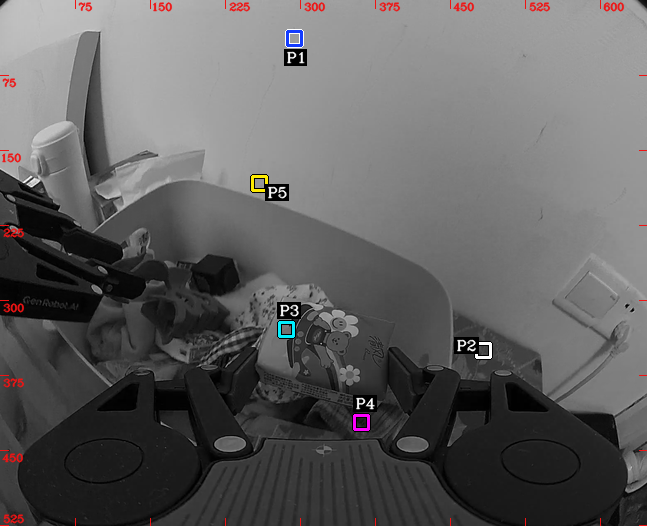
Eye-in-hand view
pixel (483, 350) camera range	36 centimeters
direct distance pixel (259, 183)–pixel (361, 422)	33 centimeters
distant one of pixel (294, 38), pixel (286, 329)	pixel (294, 38)
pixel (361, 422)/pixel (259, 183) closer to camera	pixel (361, 422)
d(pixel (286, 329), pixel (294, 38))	30 centimeters
